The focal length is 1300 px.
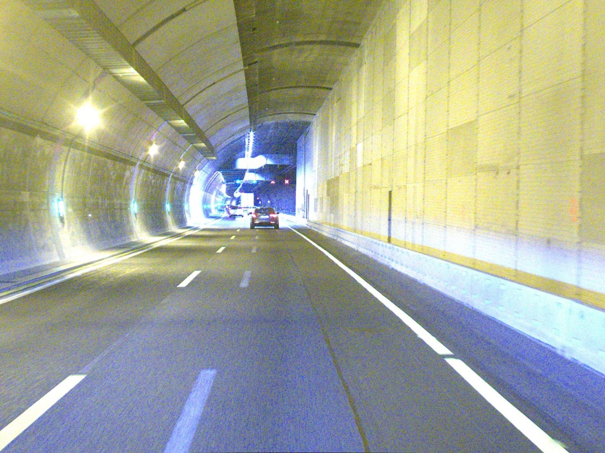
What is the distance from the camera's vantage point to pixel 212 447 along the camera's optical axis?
7.98 m

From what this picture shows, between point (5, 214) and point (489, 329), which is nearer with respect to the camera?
point (489, 329)

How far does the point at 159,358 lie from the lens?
41.4 ft

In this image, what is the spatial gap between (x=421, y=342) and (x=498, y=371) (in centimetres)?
241

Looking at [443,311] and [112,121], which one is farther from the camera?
[112,121]

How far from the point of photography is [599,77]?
1530cm

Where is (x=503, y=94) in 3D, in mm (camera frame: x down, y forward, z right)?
(-2224, 22001, 3401)

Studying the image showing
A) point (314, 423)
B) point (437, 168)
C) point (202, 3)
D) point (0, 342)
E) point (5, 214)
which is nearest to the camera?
point (314, 423)

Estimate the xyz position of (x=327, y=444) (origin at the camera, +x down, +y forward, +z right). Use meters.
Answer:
(1.36, 8.08, 0.16)

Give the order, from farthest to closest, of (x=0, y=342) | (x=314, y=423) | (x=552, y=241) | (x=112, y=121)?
(x=112, y=121)
(x=552, y=241)
(x=0, y=342)
(x=314, y=423)

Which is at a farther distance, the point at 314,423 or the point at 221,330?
the point at 221,330

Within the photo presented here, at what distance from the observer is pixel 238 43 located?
4413 centimetres

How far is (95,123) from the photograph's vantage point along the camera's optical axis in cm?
3570

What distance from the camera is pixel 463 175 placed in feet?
87.5

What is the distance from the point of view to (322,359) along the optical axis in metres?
12.4

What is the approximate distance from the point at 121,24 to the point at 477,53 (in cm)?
836

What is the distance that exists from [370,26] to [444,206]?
65.6ft

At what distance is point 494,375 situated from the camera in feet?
37.3

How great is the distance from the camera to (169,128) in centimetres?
5315

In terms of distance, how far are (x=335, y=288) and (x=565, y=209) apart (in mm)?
6561

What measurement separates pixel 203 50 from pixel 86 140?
23.7ft

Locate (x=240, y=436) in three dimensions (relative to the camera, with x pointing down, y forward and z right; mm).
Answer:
(1346, 8327, -398)

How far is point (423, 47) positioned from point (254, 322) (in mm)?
20020
